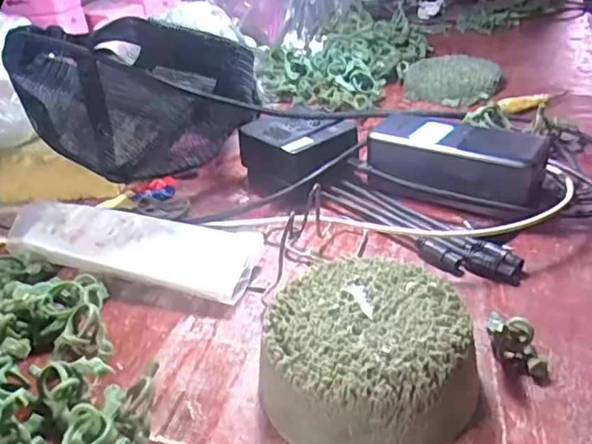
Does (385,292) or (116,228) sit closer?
(385,292)

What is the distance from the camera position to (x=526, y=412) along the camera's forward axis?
0.276 metres

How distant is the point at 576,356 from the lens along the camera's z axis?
302 mm

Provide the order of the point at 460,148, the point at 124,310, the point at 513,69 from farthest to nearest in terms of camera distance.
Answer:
1. the point at 513,69
2. the point at 460,148
3. the point at 124,310

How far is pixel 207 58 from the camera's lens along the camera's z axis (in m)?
0.387

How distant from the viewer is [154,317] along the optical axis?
0.357 meters

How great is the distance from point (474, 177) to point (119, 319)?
0.871 feet

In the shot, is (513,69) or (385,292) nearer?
(385,292)

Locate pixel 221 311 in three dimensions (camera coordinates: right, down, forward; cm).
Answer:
(-4.7, 5.6, 35.5)

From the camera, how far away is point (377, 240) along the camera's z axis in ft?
1.333

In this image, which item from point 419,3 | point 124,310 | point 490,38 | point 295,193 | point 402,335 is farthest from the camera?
point 419,3

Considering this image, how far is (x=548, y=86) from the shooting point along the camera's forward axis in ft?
2.068

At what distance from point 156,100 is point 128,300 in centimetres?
14.5

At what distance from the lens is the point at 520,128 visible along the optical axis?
520 millimetres

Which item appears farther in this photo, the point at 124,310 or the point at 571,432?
the point at 124,310

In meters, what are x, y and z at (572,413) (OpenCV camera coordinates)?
(0.133, 0.092, 0.272)

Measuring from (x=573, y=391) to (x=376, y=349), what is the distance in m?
0.109

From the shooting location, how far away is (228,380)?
30.8cm

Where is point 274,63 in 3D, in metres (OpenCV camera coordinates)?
(-0.026, -0.192, 0.680)

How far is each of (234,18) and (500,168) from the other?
0.448m

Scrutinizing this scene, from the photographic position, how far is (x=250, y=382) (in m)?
0.303

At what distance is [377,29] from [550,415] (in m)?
0.551

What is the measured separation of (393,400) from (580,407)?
102mm
